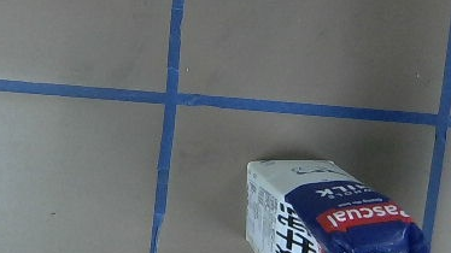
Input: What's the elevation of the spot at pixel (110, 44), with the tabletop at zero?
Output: Measured up from the tabletop, the spot at pixel (110, 44) is at 0.0 cm.
